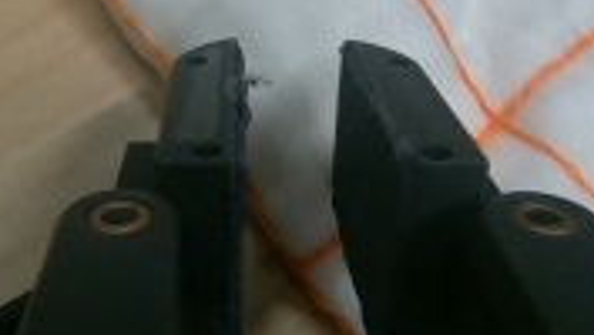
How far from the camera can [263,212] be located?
0.110 meters

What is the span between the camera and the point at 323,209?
0.108 meters

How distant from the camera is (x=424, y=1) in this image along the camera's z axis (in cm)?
14.0

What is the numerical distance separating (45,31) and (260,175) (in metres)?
0.046

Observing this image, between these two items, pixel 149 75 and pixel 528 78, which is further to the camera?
pixel 528 78

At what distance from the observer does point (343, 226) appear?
0.107 m

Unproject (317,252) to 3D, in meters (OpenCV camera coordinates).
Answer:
(0.003, 0.013, 0.113)

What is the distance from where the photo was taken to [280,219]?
10.9 cm

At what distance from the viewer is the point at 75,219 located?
0.230 ft

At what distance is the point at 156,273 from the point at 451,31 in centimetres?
9.3

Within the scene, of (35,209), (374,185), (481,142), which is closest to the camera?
(374,185)

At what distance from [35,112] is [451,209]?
6.8cm

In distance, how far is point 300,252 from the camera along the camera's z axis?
11.3cm

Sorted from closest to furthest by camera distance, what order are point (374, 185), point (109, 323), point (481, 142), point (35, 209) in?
point (109, 323) → point (374, 185) → point (35, 209) → point (481, 142)

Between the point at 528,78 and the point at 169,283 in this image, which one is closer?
the point at 169,283

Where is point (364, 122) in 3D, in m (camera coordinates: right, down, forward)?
(0.008, -0.006, 0.088)

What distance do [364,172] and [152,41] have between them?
0.168 feet

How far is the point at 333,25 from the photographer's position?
0.131 metres

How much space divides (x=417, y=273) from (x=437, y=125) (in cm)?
1.6

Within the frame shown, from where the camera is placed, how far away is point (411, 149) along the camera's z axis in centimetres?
7.7

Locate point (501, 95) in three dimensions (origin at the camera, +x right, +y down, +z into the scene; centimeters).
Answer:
(3.7, -1.4, 13.7)

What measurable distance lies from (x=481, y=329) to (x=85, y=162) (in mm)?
65

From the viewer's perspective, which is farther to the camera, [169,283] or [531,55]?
[531,55]
